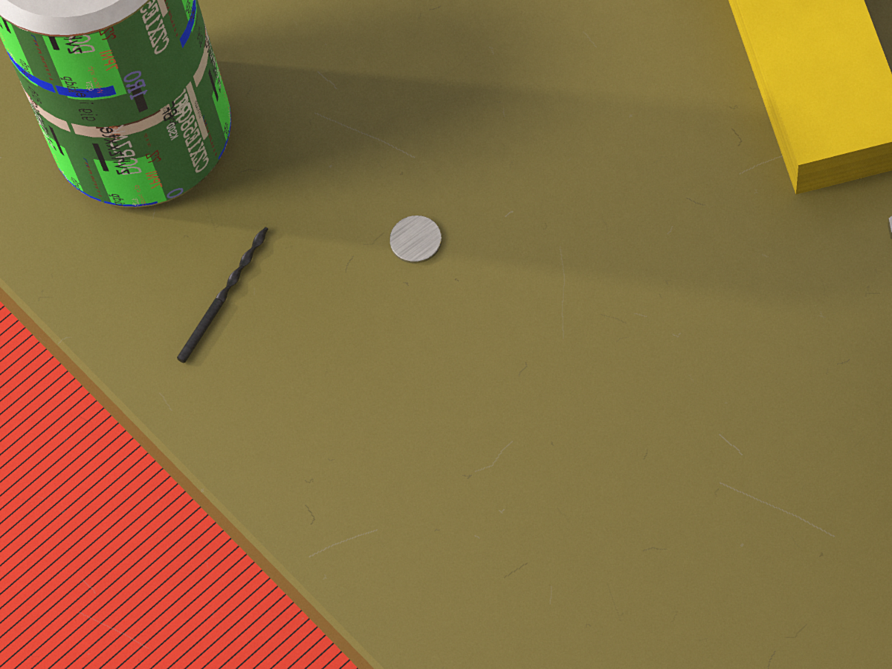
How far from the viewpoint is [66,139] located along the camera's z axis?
871 millimetres

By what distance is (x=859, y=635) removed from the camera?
820mm

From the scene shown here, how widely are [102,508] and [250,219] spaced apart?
3.286 ft

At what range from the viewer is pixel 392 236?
895 millimetres

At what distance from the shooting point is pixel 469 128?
91.4 cm

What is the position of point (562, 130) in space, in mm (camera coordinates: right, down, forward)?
(42, -73, 911)

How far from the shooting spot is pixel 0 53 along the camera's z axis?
37.18 inches

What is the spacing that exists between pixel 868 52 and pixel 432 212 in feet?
0.534

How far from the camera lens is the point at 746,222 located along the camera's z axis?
2.915ft

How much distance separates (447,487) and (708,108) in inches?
6.73

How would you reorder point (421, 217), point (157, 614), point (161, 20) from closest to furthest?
1. point (161, 20)
2. point (421, 217)
3. point (157, 614)

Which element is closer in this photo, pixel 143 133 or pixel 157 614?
pixel 143 133

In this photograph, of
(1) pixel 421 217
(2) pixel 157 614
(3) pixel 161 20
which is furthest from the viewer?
(2) pixel 157 614

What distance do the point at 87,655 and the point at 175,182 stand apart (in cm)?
98.4

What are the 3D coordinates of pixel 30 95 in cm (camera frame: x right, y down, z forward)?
(-14.0, -8.1, 85.9)

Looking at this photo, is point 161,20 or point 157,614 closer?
point 161,20

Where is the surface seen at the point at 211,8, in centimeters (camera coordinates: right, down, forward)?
(-8.7, -12.1, 94.6)

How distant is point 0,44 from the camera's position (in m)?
0.946

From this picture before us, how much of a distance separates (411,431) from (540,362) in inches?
1.98

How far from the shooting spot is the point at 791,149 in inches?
34.61

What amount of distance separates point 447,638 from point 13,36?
240mm

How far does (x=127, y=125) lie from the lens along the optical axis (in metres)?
0.856
